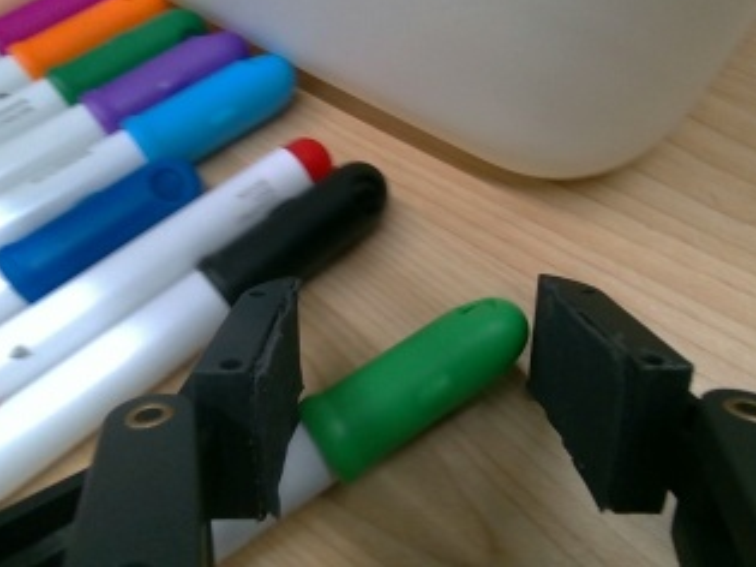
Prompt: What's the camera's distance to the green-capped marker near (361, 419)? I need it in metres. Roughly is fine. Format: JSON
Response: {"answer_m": 0.10}

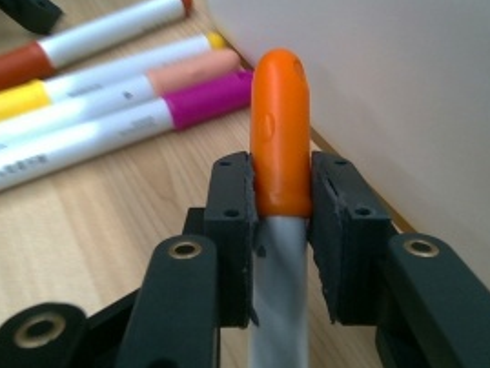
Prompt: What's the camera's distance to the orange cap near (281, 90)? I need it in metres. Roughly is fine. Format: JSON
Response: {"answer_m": 0.11}

